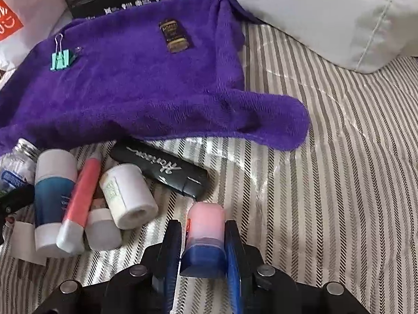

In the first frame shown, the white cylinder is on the left.
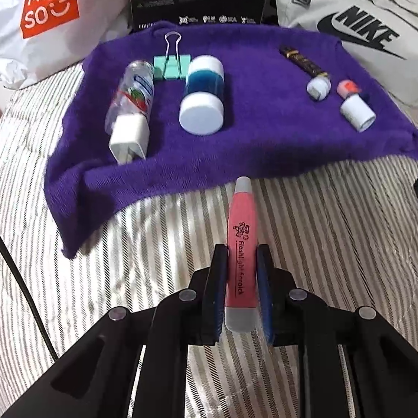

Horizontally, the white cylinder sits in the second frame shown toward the right.
